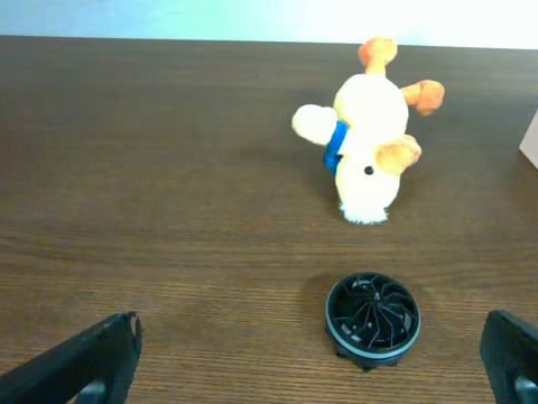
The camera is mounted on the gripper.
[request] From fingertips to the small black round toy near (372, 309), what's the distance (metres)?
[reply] The small black round toy near (372, 309) is 0.110 metres away.
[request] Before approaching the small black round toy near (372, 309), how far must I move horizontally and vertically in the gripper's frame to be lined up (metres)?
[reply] The in-plane displacement from the gripper axis to the small black round toy near (372, 309) amounts to 0.033 metres right and 0.066 metres down.
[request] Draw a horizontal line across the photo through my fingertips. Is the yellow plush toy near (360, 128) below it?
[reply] No.
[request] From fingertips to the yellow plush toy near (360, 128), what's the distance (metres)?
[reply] The yellow plush toy near (360, 128) is 0.205 metres away.
